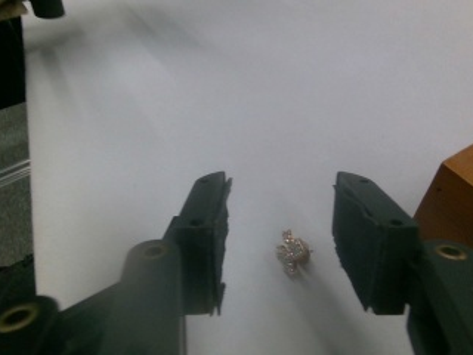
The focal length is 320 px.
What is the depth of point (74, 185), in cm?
17.9
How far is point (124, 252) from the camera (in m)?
0.15
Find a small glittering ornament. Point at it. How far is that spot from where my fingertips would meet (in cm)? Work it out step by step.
Where the fingertips would meet: pixel (277, 195), depth ≈ 11.2 cm
Small glittering ornament: pixel (291, 252), depth ≈ 13.6 cm
Ahead = object depth − fingertip depth = 13.6 − 11.2 = 2.4 cm
Right of the fingertips ≈ 0.8 cm
Down from the fingertips ≈ 2.5 cm
Total distance = √(ahead² + right² + down²) = √(2.4² + 0.8² + 2.5²) = 3.6 cm
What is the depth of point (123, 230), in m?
0.16
